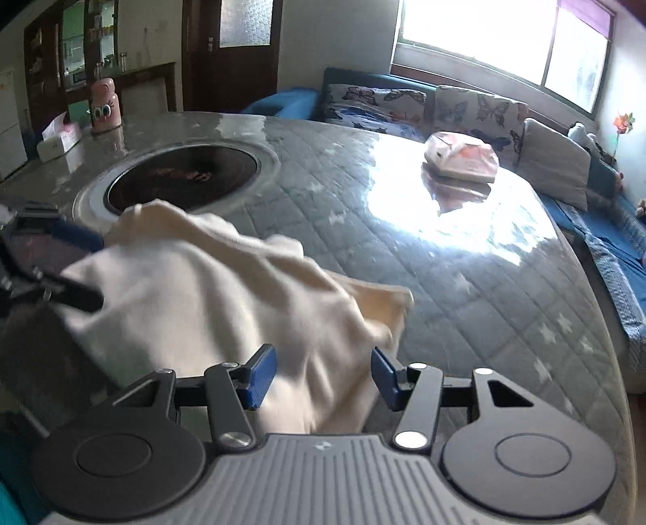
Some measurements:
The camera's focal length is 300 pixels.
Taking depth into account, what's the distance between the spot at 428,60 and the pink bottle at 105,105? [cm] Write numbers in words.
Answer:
Two hundred thirty-seven centimetres.
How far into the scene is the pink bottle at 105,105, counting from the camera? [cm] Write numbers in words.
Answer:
Fifty-three centimetres.
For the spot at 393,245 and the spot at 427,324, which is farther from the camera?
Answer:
The spot at 393,245.
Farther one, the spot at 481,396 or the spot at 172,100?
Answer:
The spot at 172,100.
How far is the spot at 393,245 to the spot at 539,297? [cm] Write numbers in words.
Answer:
Seventeen centimetres.
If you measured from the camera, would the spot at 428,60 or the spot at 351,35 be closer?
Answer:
The spot at 351,35.
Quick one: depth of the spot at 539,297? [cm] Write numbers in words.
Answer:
Twenty-six centimetres.
